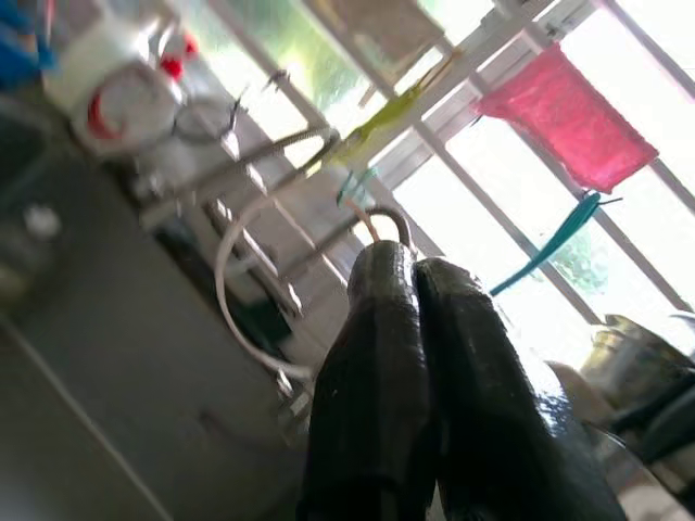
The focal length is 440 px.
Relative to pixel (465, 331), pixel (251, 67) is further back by fifty-five centimetres.
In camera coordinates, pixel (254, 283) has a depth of fifty-six centimetres.
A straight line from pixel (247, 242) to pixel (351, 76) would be twenty-nine centimetres long.
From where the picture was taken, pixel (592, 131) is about fifty-nine centimetres away.
